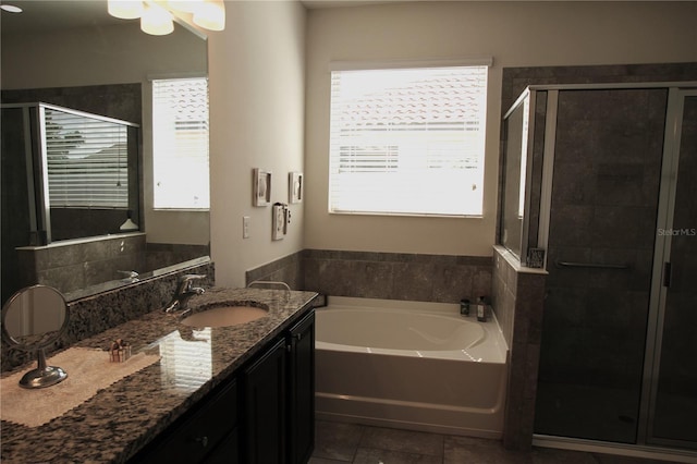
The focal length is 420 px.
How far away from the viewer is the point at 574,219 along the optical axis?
2.59 metres

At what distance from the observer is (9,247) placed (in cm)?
109

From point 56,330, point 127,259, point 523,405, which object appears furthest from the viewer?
point 523,405

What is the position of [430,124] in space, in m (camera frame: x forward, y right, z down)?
(3.26, 0.64, -0.84)

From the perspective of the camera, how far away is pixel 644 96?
90.1 inches

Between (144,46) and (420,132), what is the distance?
2.16 m

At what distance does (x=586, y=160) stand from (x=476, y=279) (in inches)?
45.3

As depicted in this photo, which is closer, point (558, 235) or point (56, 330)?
point (56, 330)

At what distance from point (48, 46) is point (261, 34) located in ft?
4.93

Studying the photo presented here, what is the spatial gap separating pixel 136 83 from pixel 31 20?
43cm

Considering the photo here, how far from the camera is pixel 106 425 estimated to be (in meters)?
0.83

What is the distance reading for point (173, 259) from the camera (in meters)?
1.83

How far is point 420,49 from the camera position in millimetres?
3211

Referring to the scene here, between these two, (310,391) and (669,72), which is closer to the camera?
(310,391)

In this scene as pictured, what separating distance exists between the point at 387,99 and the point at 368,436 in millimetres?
2420

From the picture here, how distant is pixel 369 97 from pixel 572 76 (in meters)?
1.49

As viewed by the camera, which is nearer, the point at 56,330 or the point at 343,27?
the point at 56,330

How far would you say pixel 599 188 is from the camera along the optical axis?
2.59m

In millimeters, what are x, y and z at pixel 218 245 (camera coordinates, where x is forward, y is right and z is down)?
(2119, -663, 69)

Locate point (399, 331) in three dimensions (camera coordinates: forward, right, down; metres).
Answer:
(3.29, 0.40, 0.79)

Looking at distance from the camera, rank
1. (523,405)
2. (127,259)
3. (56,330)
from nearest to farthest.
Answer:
(56,330) → (127,259) → (523,405)

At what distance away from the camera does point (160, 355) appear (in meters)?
1.19

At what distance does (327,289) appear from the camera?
3482 millimetres
